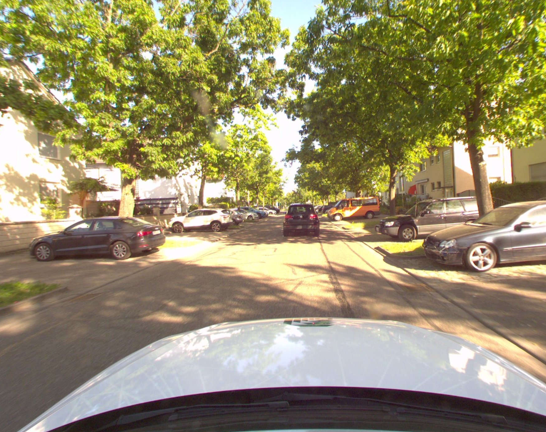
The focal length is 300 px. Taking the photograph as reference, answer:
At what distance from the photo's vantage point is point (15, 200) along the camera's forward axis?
52.5 feet

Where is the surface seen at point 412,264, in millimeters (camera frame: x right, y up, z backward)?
(3432, -1184, -7071)

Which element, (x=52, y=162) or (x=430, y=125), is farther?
(x=52, y=162)

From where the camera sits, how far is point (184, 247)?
1285 centimetres

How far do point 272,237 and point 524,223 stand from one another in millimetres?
10460

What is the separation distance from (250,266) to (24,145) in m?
15.6

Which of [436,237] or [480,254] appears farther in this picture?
[436,237]

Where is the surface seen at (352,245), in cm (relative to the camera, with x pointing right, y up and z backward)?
(296, -107, -1083)

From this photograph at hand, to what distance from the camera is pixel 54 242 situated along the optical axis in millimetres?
10973

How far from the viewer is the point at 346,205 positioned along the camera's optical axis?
1128 inches

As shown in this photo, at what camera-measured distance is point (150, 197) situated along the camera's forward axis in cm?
3380

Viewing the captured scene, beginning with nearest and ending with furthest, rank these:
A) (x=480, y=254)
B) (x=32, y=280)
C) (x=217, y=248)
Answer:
(x=480, y=254), (x=32, y=280), (x=217, y=248)

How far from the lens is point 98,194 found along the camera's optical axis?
19.9m

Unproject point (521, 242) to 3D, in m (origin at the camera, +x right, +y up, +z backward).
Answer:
(5.23, -0.56, -5.80)

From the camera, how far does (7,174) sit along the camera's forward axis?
51.4 feet

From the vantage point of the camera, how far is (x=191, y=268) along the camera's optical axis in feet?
26.8

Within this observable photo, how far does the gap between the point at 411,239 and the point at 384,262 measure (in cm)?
428

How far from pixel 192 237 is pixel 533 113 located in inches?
612

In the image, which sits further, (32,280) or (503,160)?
(503,160)

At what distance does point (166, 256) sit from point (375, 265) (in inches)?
285

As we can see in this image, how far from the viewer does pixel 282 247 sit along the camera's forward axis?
1076 centimetres

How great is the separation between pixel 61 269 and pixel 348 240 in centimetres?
967

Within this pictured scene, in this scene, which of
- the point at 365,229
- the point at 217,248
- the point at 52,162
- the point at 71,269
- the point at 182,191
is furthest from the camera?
the point at 182,191
